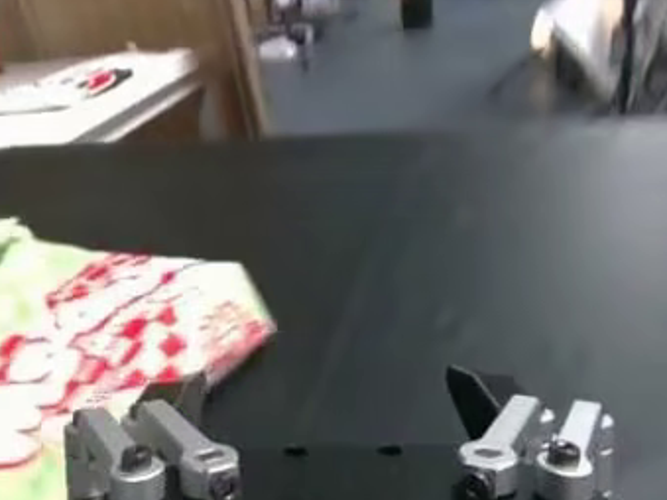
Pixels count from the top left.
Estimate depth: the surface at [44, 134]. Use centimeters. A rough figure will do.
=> Approximately 85 centimeters.
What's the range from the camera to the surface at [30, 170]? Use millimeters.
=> Approximately 688 millimeters.
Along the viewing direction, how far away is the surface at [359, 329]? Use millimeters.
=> Approximately 361 millimeters.
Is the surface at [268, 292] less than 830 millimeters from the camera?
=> Yep.
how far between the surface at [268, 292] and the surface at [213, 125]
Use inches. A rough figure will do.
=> Approximately 38 inches.
